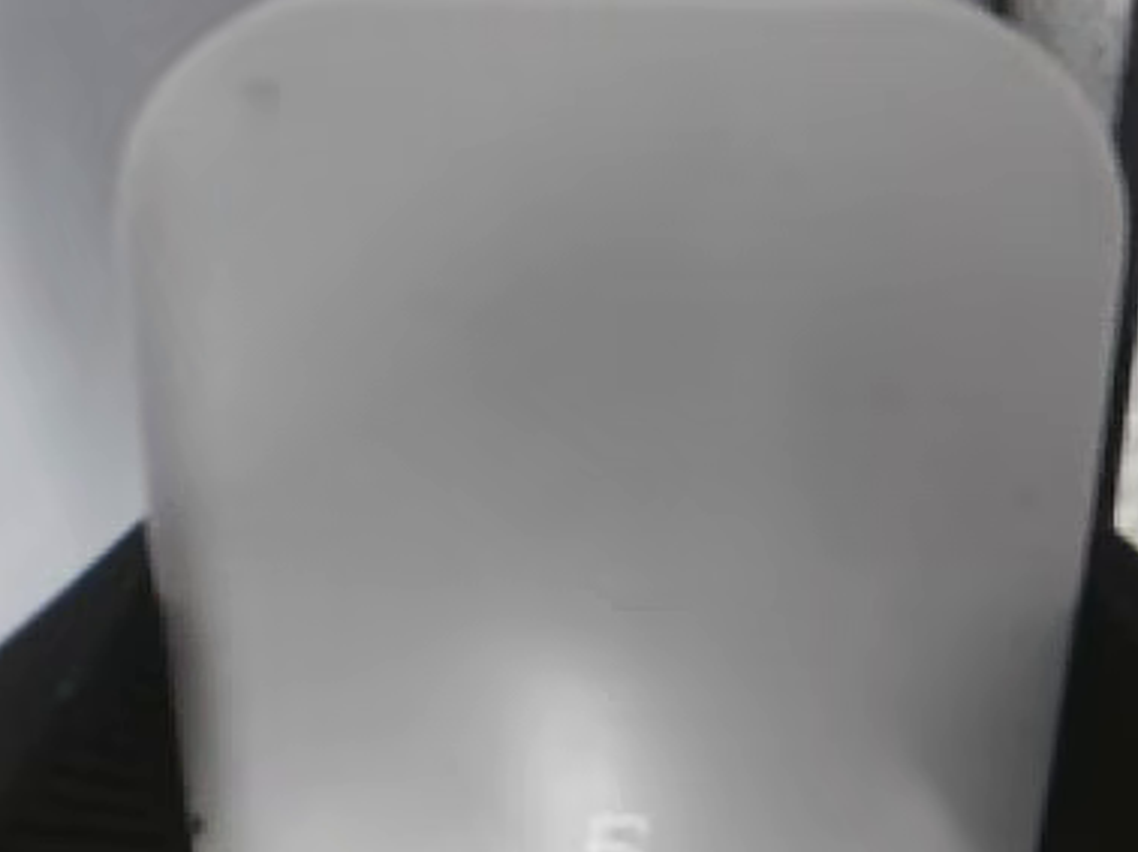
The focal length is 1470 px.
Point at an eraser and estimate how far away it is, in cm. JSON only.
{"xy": [624, 507], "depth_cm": 9.3}
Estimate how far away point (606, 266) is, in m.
0.088
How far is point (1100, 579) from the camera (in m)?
0.099
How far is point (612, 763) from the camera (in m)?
0.100
